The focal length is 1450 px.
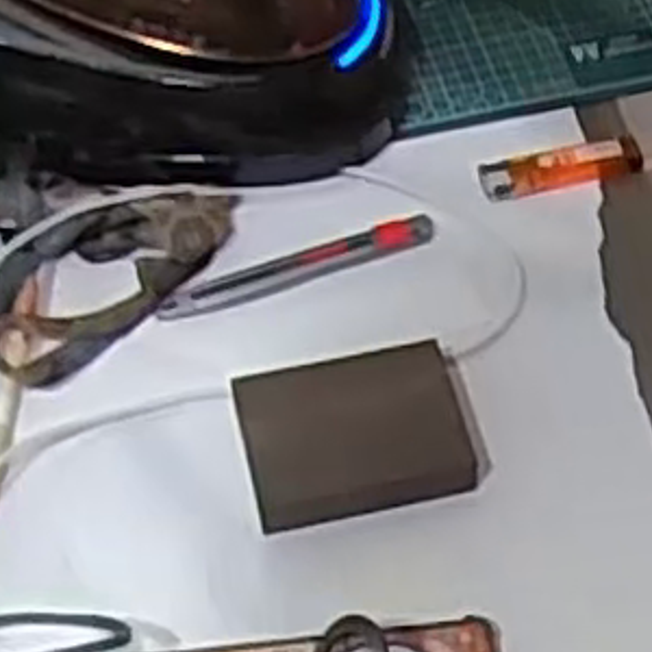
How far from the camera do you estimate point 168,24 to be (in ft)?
2.533

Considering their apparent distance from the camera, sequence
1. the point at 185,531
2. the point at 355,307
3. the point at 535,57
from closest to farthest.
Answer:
the point at 185,531 < the point at 355,307 < the point at 535,57

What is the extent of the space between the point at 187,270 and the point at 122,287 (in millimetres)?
36

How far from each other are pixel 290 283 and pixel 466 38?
0.231 meters

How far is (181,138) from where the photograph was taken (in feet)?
2.621

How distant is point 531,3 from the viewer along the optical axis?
3.031ft

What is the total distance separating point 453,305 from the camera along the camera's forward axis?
751mm

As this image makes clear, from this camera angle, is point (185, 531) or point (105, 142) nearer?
point (185, 531)

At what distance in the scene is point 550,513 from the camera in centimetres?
67.5

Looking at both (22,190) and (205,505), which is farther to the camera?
(22,190)

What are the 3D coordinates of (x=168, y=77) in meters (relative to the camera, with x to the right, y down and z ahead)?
(-0.084, -0.133, 0.776)

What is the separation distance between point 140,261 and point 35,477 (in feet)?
0.460

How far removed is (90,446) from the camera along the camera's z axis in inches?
27.45

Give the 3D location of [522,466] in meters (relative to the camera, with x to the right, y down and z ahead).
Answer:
(0.094, 0.067, 0.690)

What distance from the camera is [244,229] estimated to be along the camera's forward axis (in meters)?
0.782

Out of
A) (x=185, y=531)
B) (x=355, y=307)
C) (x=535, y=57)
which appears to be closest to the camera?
(x=185, y=531)

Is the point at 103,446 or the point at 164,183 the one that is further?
the point at 164,183

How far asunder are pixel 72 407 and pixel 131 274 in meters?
0.091

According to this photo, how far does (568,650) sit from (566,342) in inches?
6.49

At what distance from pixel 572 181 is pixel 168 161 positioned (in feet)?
0.736

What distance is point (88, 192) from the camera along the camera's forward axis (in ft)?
2.589

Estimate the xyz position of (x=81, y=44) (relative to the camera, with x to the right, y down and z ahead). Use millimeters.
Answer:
(-129, -148, 768)

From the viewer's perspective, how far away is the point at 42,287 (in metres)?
0.772
